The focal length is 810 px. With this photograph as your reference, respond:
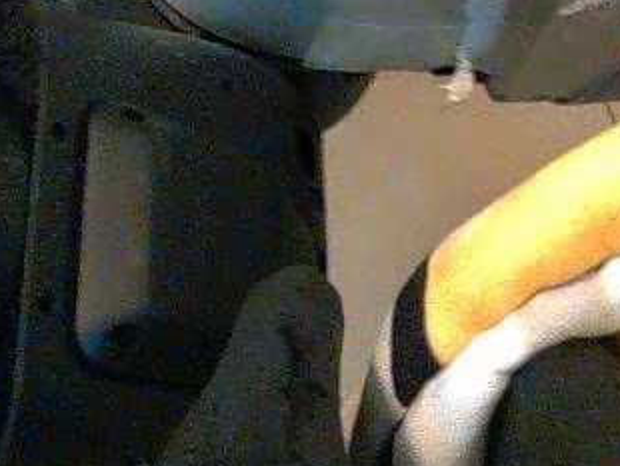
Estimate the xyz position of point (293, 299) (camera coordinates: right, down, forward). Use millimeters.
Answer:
(-2, 7, 86)

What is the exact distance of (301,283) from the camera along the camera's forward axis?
89mm

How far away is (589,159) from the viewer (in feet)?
0.246

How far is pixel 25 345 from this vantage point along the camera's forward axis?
10.2 cm

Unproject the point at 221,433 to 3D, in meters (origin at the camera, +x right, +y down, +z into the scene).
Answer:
(-0.008, 0.017, 0.069)

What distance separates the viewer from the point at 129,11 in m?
0.204

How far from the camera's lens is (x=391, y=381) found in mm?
81

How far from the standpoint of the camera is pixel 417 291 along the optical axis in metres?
0.080

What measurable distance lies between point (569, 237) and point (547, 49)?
6.31 inches

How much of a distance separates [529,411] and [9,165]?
0.075m

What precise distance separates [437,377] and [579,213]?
0.020 meters

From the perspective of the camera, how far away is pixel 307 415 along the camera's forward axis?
0.071 metres

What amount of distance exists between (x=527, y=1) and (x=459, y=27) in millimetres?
18

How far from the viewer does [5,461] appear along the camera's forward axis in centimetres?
9.9

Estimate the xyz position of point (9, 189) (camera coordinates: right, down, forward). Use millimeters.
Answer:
(-40, -6, 108)

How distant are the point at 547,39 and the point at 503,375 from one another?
161mm

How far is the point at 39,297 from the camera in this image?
10.5 cm
